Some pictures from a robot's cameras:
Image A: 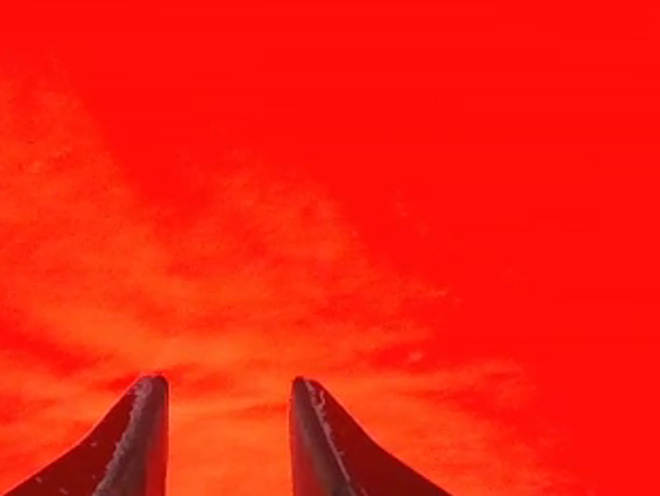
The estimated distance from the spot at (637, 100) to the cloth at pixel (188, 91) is 0.108 metres.
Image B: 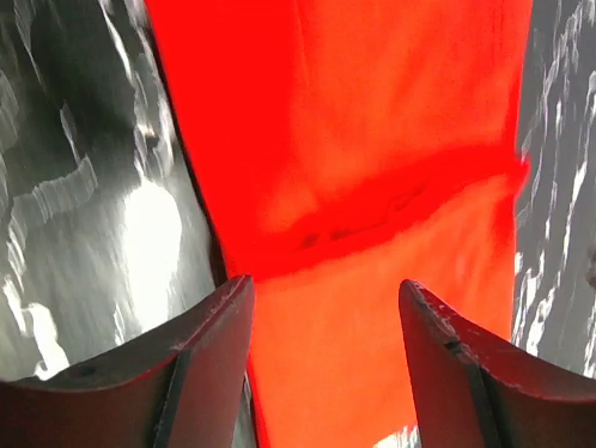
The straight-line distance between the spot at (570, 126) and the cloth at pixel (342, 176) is 0.245 metres.
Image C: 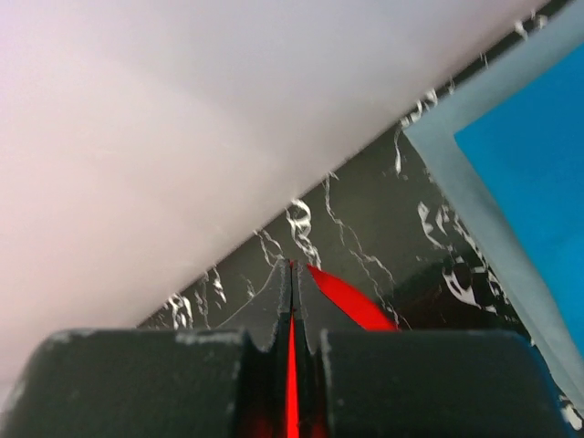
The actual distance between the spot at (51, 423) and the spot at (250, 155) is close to 0.240 metres.
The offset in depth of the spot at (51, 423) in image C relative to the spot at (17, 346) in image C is -0.380 metres.
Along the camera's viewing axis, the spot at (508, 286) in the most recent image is 0.198 metres out.
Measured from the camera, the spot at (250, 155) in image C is 0.260 metres away.
